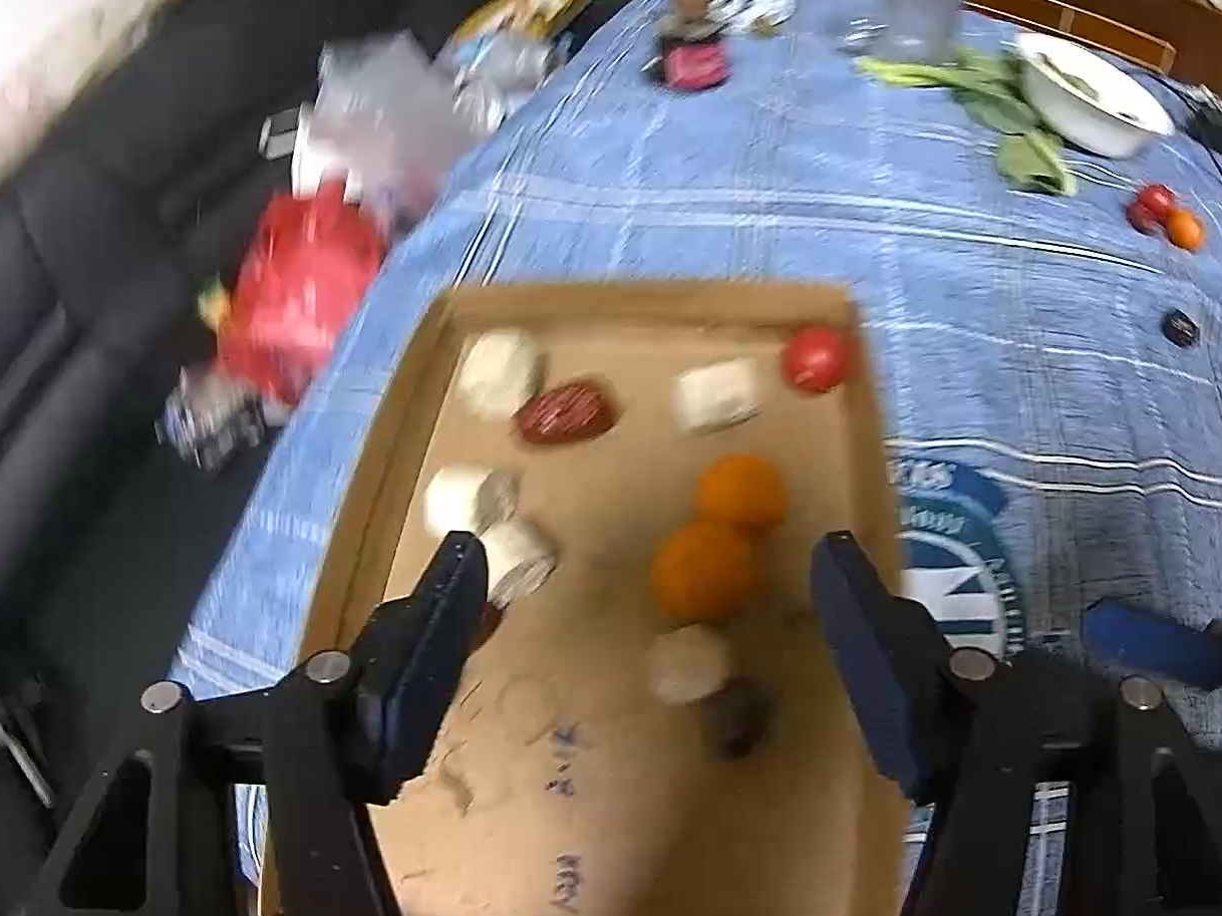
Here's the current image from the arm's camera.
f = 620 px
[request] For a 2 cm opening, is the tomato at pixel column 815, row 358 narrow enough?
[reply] no
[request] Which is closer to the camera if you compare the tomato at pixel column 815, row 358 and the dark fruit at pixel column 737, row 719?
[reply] Should be the dark fruit.
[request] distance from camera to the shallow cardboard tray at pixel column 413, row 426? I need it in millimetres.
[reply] The camera is 271 mm from the shallow cardboard tray at pixel column 413, row 426.
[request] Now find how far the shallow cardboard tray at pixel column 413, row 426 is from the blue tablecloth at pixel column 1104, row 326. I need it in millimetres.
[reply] Around 380 mm, point to point.
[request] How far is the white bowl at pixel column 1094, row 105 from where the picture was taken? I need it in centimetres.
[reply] About 33.4 cm.
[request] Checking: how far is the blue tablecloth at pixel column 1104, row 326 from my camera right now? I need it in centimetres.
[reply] About 29.0 cm from the camera.
